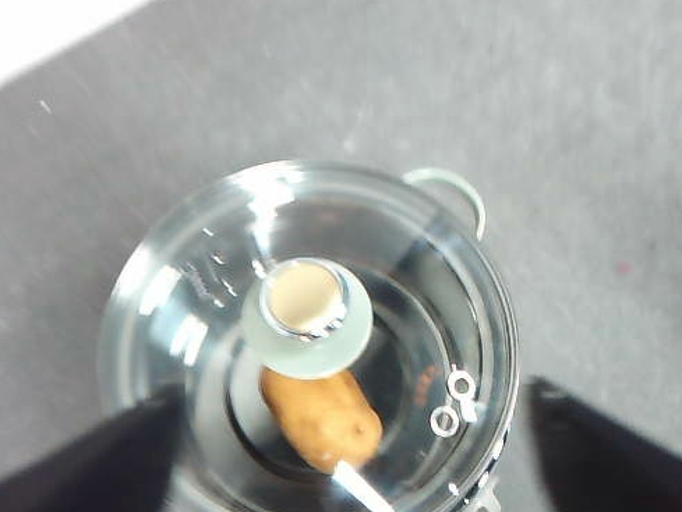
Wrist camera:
How much more must the gripper move forward for its fingers to be level with the potato?
Answer: 233 millimetres.
What is the distance that the fingertips are from the knob?
Answer: 201 millimetres.
How far left or right should I steer the arm to line up with the potato?
Answer: 23 millimetres to the left.
Checking alignment with the lid: does the arm go left or right?
Answer: Left.
What advance is still needed to bring the fingertips level with the lid?
Answer: 189 millimetres.
